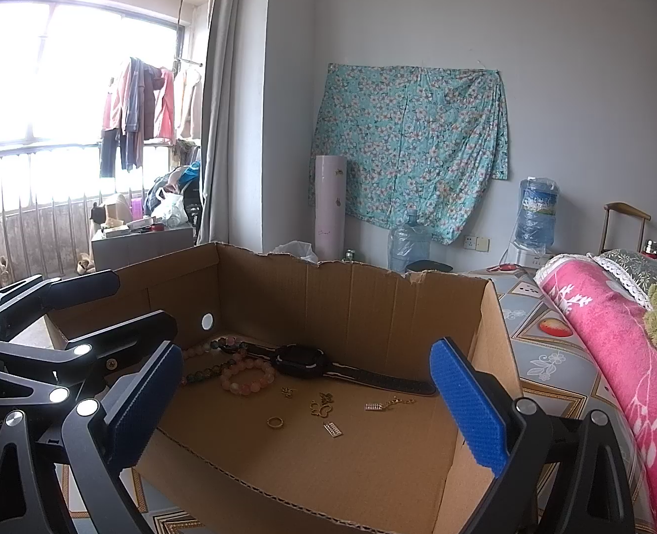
The surface at <471, 222> lies at roughly 2.10 m from the camera.
The surface at <185, 50> lies at roughly 2.46 m from the camera.
The surface at <398, 115> lies at roughly 2.18 m from the camera.
The surface at <482, 289> lies at roughly 0.23 m from the camera.
The surface at <341, 238> lies at roughly 2.26 m from the camera.
The surface at <99, 387> lies at roughly 0.08 m from the camera.
The camera depth at the surface at <185, 262> is 0.29 m.
